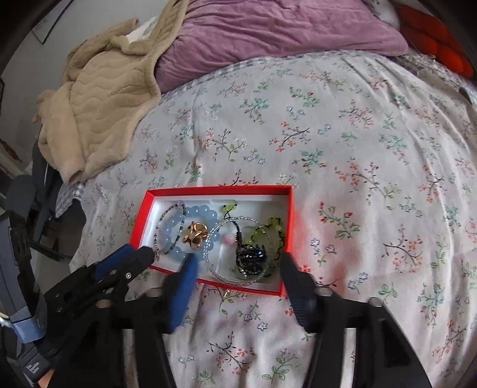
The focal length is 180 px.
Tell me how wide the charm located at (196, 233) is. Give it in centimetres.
2.3
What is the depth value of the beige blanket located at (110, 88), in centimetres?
41.8
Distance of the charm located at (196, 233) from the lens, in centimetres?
18.4
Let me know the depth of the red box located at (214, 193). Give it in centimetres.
19.4
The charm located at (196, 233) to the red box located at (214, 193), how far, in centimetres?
4.7
